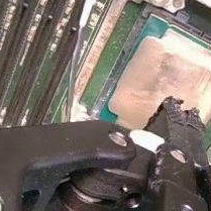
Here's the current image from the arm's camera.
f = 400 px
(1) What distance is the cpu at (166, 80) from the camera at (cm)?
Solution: About 16.9 cm.
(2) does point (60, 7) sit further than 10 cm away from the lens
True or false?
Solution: true
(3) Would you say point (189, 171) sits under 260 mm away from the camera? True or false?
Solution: true
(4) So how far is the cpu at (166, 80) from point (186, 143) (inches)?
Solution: 1.6 in
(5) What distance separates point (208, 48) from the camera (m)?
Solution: Depth: 0.164 m.
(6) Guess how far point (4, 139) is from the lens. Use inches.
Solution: Estimated at 3.5 in.
